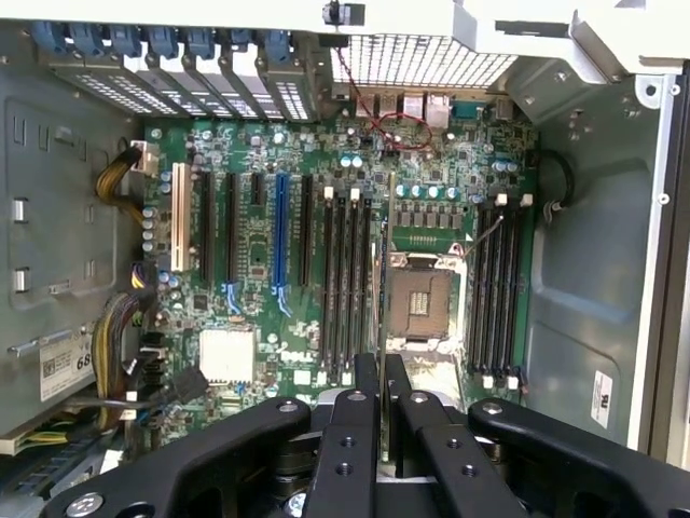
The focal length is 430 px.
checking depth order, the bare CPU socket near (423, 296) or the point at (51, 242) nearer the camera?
The point at (51, 242)
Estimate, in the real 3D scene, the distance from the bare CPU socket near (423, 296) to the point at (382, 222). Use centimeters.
About 7 cm
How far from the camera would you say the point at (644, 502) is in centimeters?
About 7 cm
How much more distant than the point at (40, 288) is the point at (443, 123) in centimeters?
About 7 cm
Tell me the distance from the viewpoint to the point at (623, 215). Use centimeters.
About 23 cm
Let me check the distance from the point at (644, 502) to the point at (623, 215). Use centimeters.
About 20 cm
